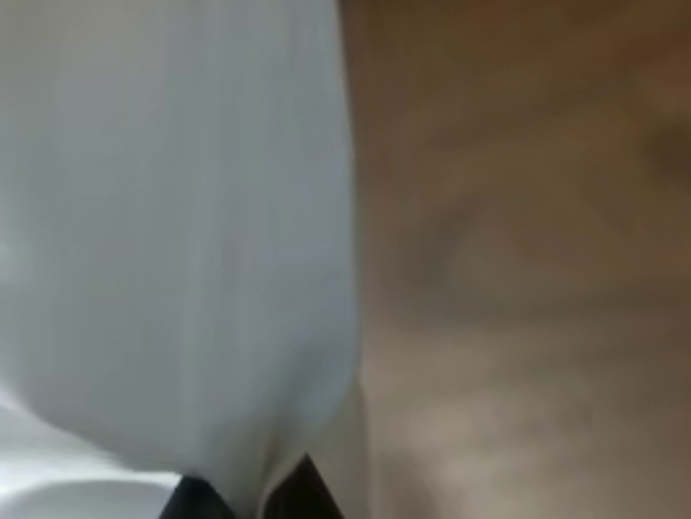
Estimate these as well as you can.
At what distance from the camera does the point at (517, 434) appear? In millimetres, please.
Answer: around 264 millimetres
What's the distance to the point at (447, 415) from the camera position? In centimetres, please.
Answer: around 26.1 centimetres
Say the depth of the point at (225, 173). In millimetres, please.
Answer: around 229 millimetres
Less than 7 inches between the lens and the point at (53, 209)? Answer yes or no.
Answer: no
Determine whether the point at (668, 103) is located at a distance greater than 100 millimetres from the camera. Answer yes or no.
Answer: yes
